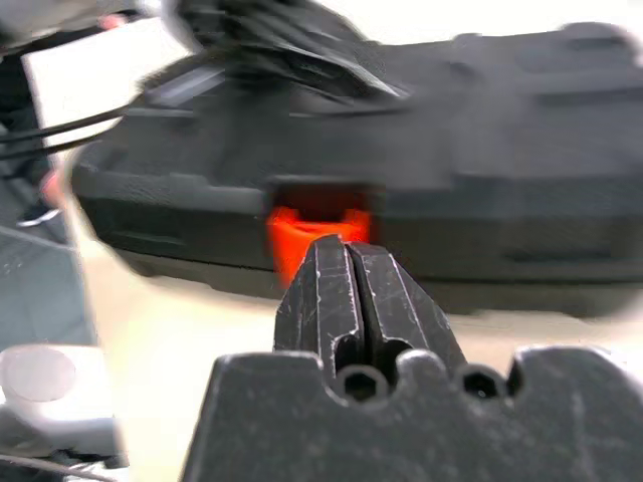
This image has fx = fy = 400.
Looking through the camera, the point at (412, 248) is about 138 millimeters away.
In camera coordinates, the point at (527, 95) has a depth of 163 millimeters.
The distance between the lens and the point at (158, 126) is 180 millimeters.
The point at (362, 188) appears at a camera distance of 136 millimeters.
